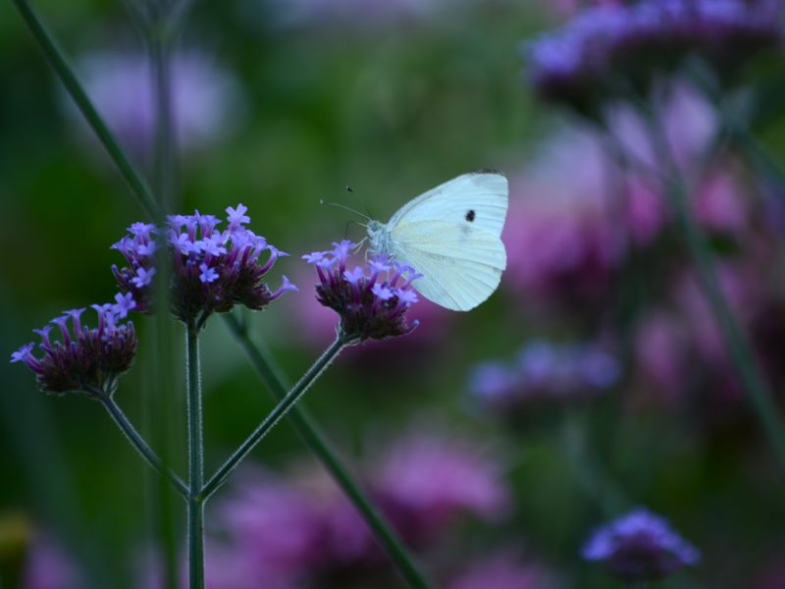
> What is the depth value of the small purple floret seen at (640, 547)? I need it in cm. Just the number.
46
> Now find how far the small purple floret seen at (640, 547) is from the slender stem seen at (194, 464). I need it in cm. Just the number.
13
> Tell me the distance from the viewpoint to the slender stem seen at (194, 464). I need it in cm. Just the number.
38
> Does the surface at (470, 279) appear closer to the camera than the surface at (489, 393) in this picture?
Yes.
